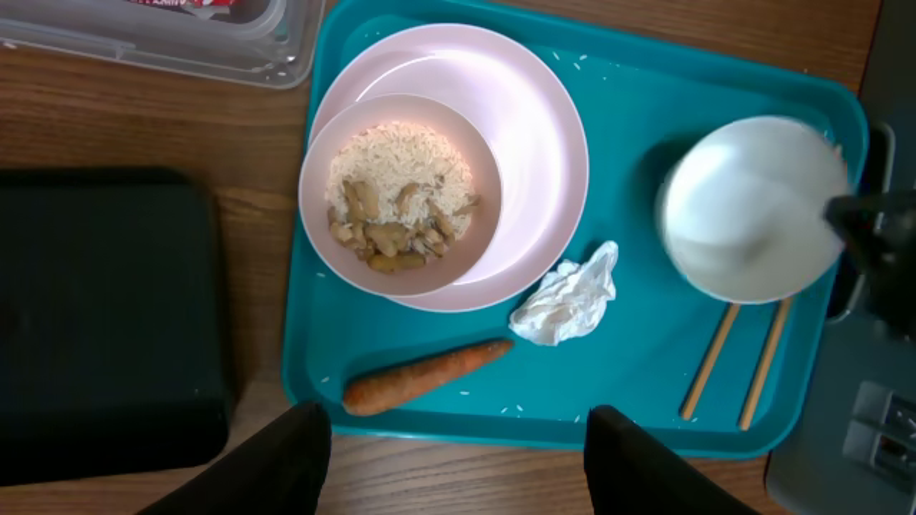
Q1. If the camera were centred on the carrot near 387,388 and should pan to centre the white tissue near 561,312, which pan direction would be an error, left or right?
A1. left

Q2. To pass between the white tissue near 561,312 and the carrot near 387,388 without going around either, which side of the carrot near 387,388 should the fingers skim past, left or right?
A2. right

